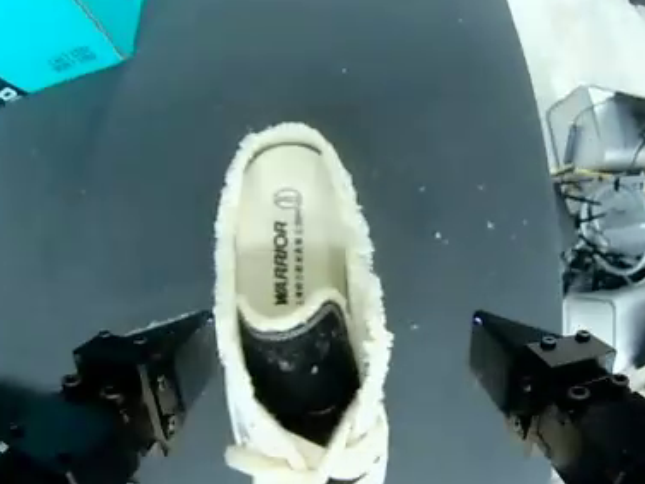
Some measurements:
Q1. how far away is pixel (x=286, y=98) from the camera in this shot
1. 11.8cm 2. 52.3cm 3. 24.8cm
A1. 3.

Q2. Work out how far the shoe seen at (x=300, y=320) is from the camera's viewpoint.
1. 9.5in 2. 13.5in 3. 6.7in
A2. 3.

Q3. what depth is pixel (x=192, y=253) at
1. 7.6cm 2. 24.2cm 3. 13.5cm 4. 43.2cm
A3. 2.

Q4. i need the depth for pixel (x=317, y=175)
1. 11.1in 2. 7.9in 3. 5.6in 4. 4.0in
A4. 2.

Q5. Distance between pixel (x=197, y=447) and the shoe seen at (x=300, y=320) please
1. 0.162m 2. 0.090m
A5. 1.

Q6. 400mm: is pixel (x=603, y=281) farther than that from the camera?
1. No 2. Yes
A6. 2.

